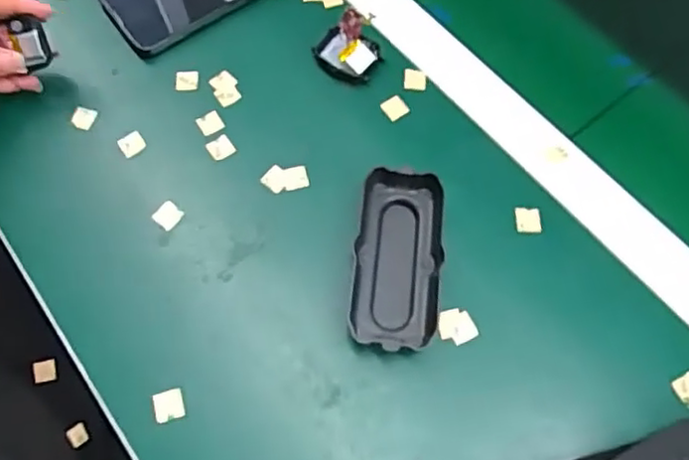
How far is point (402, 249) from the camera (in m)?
0.388
